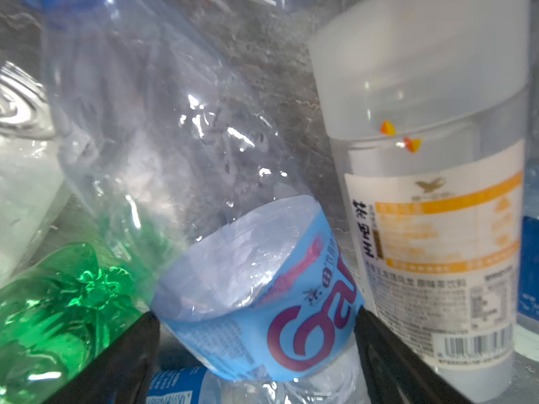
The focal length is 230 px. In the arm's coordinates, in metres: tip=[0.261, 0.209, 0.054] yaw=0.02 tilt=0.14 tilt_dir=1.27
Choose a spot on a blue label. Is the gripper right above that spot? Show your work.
Blue label: at (279, 338)
Where the gripper would land: (254, 323)
Error right in the image ≈ 0.009 m
Error up in the image ≈ 0.004 m
Image right, in the arm's axes = (cos(yaw), sin(yaw)) = (cos(0.02), sin(0.02)) = (1.000, 0.020)
Image up, in the arm's axes = (-sin(yaw), cos(yaw)) = (-0.020, 1.000)
Move = error right × image right + error up × image up = 0.009 × (1.000, 0.020) + 0.004 × (-0.020, 1.000) = (0.009, 0.004) m
Goal = tip + move = (0.261, 0.209) + (0.009, 0.004) = (0.270, 0.213) m
Distance to move = √(0.009² + 0.004²) = 0.010 m
Lined up (within 0.02 m)? 0.010 < 0.02, so yes
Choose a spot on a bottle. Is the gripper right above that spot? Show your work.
Bottle: at (420, 68)
Where the gripper would land: (254, 323)
Error right in the image ≈ 0.045 m
Error up in the image ≈ 0.089 m
Image right, in the arm's axes = (cos(yaw), sin(yaw)) = (cos(0.02), sin(0.02)) = (1.000, 0.020)
Image up, in the arm's axes = (-sin(yaw), cos(yaw)) = (-0.020, 1.000)
Move = error right × image right + error up × image up = 0.045 × (1.000, 0.020) + 0.089 × (-0.020, 1.000) = (0.043, 0.090) m
Goal = tip + move = (0.261, 0.209) + (0.043, 0.090) = (0.304, 0.299) m
Distance to move = √(0.043² + 0.090²) = 0.100 m
Lined up (within 0.02 m)? 0.100 ≥ 0.02, so no
